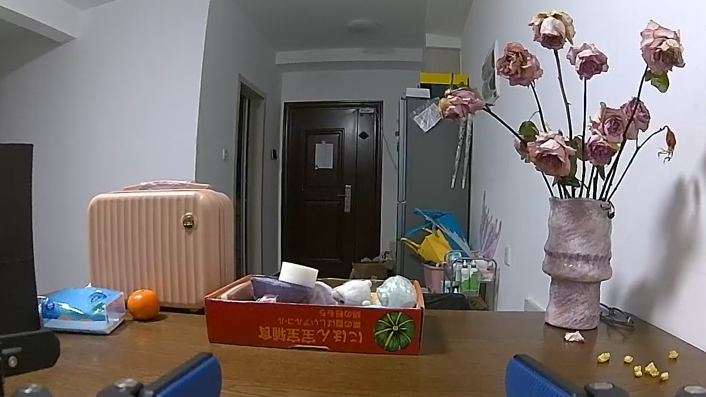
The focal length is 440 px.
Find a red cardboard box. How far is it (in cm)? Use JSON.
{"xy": [237, 319], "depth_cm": 63.5}
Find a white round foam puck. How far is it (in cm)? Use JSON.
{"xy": [293, 274], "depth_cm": 69.2}
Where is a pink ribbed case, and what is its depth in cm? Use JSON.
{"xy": [162, 236], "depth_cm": 78.8}
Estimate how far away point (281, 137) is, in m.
5.098
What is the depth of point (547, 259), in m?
0.785
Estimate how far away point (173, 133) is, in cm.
291.7
